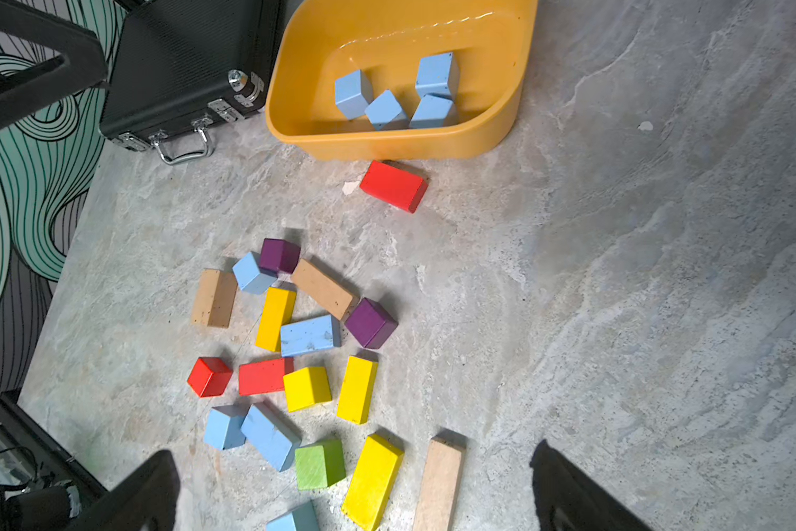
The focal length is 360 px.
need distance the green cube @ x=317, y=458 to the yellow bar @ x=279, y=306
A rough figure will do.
~5 in
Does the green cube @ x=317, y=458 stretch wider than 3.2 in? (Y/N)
N
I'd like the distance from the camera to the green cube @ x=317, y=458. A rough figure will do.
About 12 in.
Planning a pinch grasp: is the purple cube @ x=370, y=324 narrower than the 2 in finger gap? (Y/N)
Y
